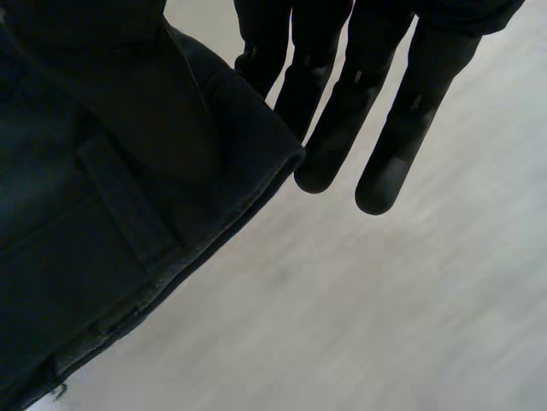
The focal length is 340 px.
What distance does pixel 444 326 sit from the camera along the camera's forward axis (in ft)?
1.559

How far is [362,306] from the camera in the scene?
493 millimetres

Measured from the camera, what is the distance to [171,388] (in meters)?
0.497

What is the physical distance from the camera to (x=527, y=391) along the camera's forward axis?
0.447m

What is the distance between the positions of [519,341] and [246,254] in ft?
1.315

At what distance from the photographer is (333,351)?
486mm

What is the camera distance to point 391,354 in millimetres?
477

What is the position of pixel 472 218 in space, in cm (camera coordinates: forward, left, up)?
(49.4, -29.8, -2.4)

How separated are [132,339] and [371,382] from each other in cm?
36.1

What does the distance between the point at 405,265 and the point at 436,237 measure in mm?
62

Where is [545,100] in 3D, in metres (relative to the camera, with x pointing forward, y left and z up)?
(0.509, -0.420, 0.156)

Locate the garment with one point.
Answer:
(102,223)

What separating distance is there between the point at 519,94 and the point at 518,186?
0.477 ft

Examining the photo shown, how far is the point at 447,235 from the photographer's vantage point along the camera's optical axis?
495 mm

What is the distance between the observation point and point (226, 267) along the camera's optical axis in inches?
20.69
